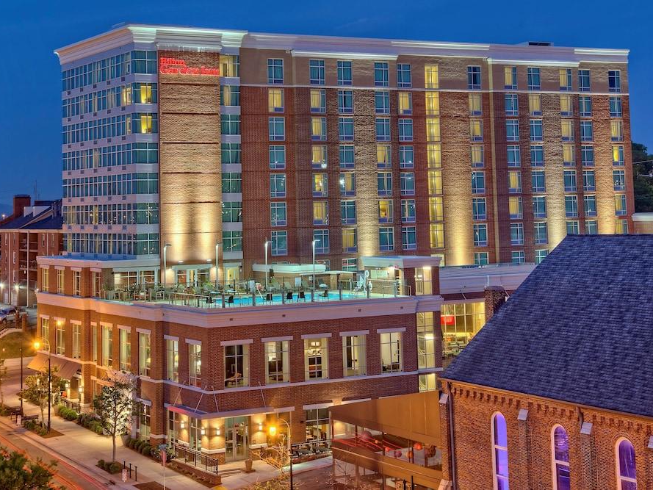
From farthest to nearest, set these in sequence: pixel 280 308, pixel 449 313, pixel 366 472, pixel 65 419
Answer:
1. pixel 449 313
2. pixel 65 419
3. pixel 280 308
4. pixel 366 472

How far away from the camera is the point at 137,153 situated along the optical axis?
6753 centimetres

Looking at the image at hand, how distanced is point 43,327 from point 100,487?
1104 inches

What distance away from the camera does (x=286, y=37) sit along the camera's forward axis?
240ft

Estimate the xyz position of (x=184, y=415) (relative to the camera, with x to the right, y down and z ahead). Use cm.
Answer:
(-877, 1049, 4854)

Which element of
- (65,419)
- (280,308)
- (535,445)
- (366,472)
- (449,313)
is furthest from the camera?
(449,313)

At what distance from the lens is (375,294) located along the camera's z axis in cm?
5558

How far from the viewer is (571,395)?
28178 millimetres

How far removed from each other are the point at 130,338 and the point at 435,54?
4371cm

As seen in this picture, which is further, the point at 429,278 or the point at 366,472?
the point at 429,278

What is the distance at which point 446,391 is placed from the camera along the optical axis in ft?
107

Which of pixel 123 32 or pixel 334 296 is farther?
pixel 123 32

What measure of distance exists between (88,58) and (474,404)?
179 ft

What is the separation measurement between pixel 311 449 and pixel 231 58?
3862 centimetres

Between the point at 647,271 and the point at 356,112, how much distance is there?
161ft

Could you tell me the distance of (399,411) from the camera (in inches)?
1413

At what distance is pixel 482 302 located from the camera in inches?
2754

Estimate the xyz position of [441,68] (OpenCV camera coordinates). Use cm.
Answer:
(1166, -1783, 7988)

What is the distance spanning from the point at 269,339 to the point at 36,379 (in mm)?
21330

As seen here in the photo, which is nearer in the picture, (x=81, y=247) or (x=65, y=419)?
(x=65, y=419)

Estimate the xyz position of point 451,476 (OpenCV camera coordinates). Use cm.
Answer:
(512, 949, 3241)

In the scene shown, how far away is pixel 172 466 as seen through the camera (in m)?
46.5

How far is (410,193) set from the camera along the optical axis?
7861cm
